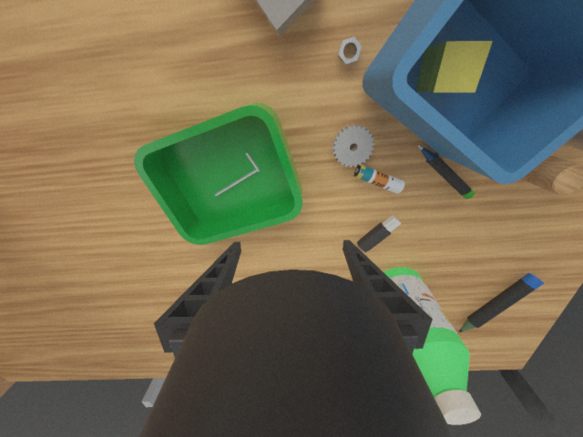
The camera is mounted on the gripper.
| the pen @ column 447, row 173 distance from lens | 23 cm |
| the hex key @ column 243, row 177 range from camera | 24 cm |
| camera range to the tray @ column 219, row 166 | 24 cm |
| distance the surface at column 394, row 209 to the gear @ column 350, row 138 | 10 cm |
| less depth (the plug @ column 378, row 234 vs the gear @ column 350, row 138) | the gear |
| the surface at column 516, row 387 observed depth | 157 cm |
